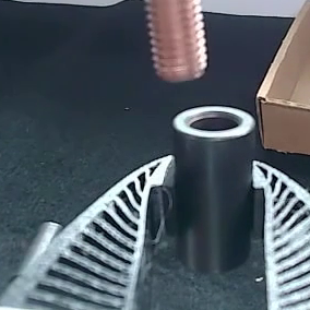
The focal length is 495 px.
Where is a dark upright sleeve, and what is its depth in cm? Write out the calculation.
Position in the image: (213, 196)
Edge pixels: (214, 107), (214, 272)
Apparent size = 272 - 107 = 165 px
Real size ~ 4.1 cm
Depth = focal length * real size / apparent size = 495 * 4.1 / 165 = 12.3 cm
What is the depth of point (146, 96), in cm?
40.7
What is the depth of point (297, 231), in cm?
10.3
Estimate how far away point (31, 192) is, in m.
0.325
